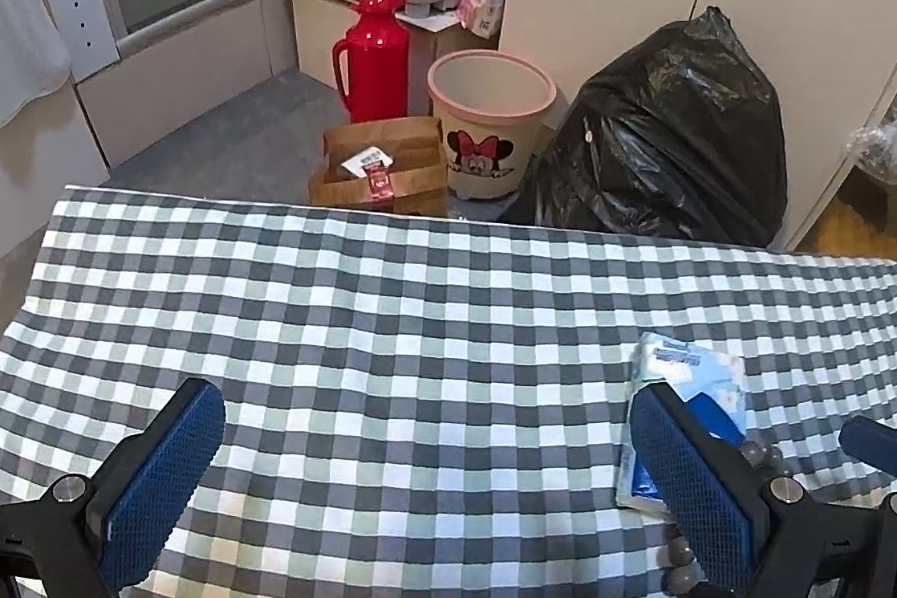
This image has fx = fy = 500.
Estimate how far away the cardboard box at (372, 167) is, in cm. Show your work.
Physical span ≈ 17.7 cm
Opposite edges: (319, 167), (445, 167)
Apparent span = 445 - 319 = 126 px
Depth = focal length · physical span / apparent span = 500 · 17.7 / 126 = 70.2 cm
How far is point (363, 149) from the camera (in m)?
0.704
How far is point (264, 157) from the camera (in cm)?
106.0
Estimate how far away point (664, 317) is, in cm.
22.0
